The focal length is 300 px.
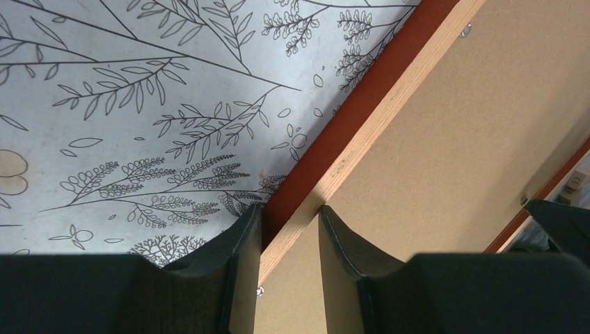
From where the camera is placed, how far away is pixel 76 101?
9.3cm

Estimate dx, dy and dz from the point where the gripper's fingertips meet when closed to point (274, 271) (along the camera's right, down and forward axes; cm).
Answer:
(-1.1, 4.0, 2.4)

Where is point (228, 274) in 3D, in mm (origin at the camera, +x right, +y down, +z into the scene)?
(-14, 22, 62)

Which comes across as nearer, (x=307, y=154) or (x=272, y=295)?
(x=307, y=154)

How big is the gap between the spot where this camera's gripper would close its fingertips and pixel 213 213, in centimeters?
3.8

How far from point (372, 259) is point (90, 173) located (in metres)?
0.10

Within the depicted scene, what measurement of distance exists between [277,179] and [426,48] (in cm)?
9.0

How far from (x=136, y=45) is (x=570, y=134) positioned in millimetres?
411

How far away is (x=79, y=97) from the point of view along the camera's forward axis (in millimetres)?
92

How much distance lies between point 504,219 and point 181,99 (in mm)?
383

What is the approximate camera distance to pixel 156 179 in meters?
0.12

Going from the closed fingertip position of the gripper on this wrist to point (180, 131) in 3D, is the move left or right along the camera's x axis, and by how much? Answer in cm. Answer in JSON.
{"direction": "left", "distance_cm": 4.2}

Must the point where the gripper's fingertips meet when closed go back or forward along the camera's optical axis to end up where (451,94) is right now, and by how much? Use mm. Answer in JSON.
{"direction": "forward", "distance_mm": 28}

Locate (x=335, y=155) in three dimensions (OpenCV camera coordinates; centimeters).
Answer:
(1.8, -0.7, 13.6)

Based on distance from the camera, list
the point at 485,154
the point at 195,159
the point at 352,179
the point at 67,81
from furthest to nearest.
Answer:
the point at 485,154 → the point at 352,179 → the point at 195,159 → the point at 67,81

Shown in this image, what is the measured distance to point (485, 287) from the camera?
32 mm

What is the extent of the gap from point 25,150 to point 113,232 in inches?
1.71

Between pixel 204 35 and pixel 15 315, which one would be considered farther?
pixel 204 35

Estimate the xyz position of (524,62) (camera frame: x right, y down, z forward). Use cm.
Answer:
(15.5, -7.3, 20.1)

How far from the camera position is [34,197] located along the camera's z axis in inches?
3.93

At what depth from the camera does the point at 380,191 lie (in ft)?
0.62

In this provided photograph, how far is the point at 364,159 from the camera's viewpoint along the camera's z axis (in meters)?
0.17

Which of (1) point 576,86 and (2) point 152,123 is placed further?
(1) point 576,86

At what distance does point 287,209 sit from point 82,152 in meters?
0.08

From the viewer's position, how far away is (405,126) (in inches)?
6.70

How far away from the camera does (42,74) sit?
0.280 feet

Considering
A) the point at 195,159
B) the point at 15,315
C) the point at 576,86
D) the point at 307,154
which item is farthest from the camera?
the point at 576,86
